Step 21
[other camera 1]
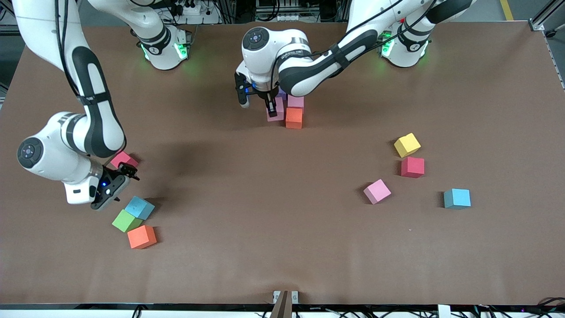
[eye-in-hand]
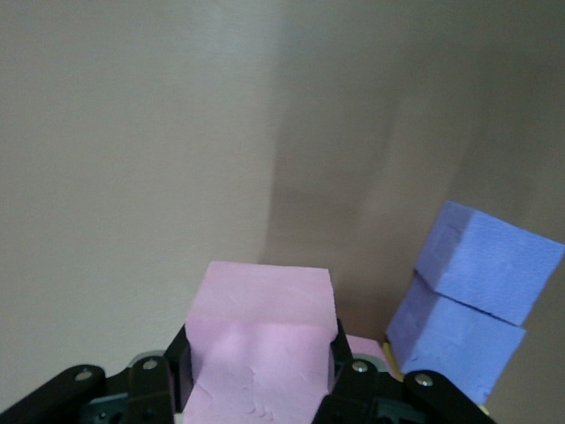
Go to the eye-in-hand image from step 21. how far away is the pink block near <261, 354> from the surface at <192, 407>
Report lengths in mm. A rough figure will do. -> 38 millimeters
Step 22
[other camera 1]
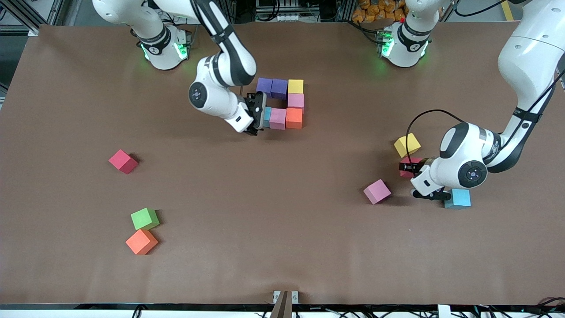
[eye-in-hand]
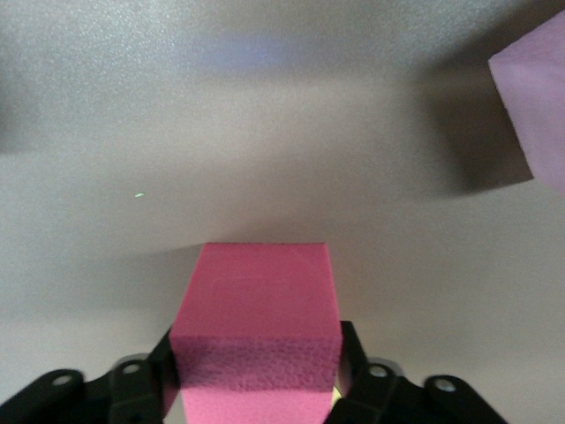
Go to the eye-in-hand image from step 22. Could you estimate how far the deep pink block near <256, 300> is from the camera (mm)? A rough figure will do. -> 133 millimeters
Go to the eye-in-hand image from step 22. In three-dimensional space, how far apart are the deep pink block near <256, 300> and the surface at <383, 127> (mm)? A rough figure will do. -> 88 millimeters
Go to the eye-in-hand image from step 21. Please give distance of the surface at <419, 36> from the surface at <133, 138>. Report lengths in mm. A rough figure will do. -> 222 millimeters
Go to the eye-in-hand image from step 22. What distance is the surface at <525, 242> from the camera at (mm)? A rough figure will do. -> 172 millimeters
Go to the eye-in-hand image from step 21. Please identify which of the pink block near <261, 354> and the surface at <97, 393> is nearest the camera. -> The surface at <97, 393>
